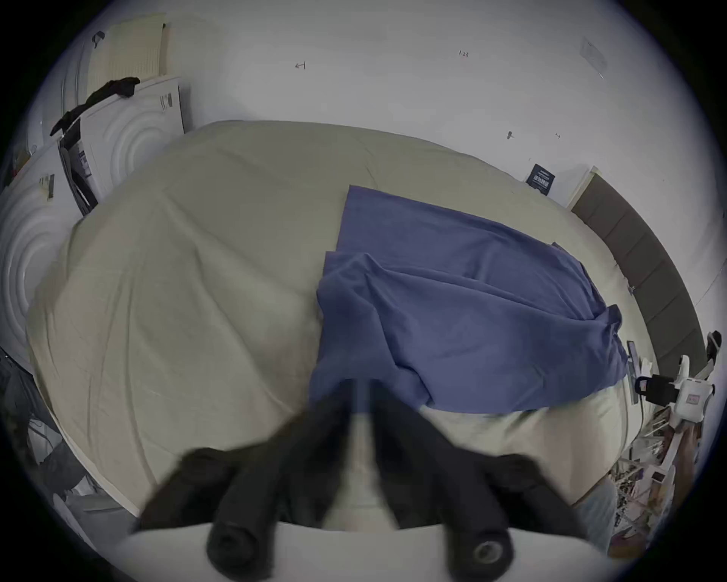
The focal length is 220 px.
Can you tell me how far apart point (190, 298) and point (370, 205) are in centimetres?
27.1

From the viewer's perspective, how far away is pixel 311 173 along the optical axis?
36.0 cm

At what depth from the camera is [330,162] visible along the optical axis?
405 millimetres

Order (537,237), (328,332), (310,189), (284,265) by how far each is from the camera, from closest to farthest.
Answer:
1. (328,332)
2. (284,265)
3. (310,189)
4. (537,237)

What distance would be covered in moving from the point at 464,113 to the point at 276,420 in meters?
1.136

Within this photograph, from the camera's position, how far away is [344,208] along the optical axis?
0.299 m

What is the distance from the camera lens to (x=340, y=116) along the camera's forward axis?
0.728 m

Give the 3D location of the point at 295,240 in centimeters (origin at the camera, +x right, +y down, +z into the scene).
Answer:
(-8.3, -6.2, 24.8)

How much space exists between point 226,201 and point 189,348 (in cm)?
23.9

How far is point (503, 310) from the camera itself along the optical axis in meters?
0.204

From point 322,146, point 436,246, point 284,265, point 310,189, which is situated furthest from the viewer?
point 322,146

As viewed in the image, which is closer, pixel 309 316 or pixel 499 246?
pixel 309 316

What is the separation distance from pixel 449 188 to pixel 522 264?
0.242 meters

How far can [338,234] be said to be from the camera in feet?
0.873

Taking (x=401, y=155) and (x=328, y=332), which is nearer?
(x=328, y=332)

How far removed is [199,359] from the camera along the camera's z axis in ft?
0.491

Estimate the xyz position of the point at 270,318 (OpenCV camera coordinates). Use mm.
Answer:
(-87, 25, 187)

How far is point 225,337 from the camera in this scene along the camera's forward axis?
167 millimetres

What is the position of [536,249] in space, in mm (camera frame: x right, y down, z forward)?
(334, -83, 325)

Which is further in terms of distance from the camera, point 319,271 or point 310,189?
point 310,189

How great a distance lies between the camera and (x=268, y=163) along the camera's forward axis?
37.1cm

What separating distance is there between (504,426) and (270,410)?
0.684 ft

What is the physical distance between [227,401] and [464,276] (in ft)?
0.941
